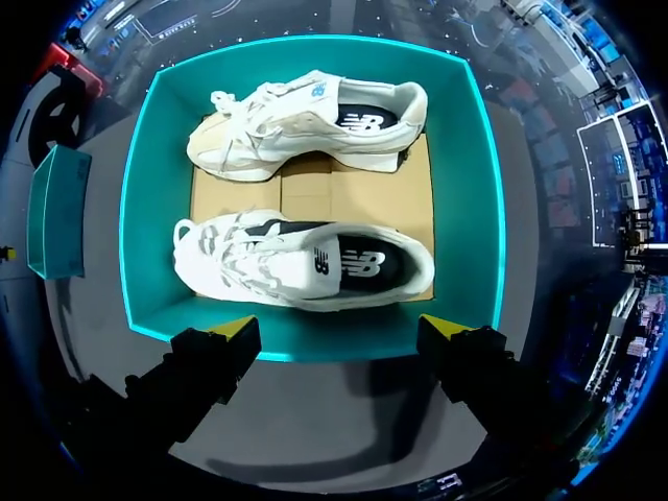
Question: How far does the dark insole at pixel (371, 264) lie from the point of view of this shot? Roughly is fine. Use a full sentence.
Answer: Relative to the camera, the dark insole at pixel (371, 264) sits at a depth of 0.24 m.

Question: depth check: the white-and-beige laced sneaker at pixel (303, 125) vs point (421, 206), which is farther
Use a full sentence.
Answer: Comparing point (421, 206) and the white-and-beige laced sneaker at pixel (303, 125), the more distant object is point (421, 206).

Question: Which is nearer to us in this shot, point (270, 240) or point (350, 196)? Use a full sentence.
Answer: The nearer to the camera, of point (270, 240) and point (350, 196), is point (270, 240).

Question: Kindly provide the distance between point (370, 157) and the white-and-beige laced sneaker at pixel (303, 125). Roughly is fine. Use a full sentence.
Answer: The distance separating point (370, 157) and the white-and-beige laced sneaker at pixel (303, 125) is roughly 0.11 m.

Question: Checking: how far is point (358, 89) from my camera right now? Roughly is fine. Use a full sentence.
Answer: In this image, the depth of point (358, 89) is roughly 0.20 m.

Question: From where this photo was taken, how far away is point (370, 157)? Roughly is fine. Use a full sentence.
Answer: The z-distance from the camera to point (370, 157) is 0.25 m.

Question: What's the distance from my viewpoint to point (207, 89)? Roughly is fine. Use a full sentence.
Answer: Relative to the camera, point (207, 89) sits at a depth of 0.20 m.

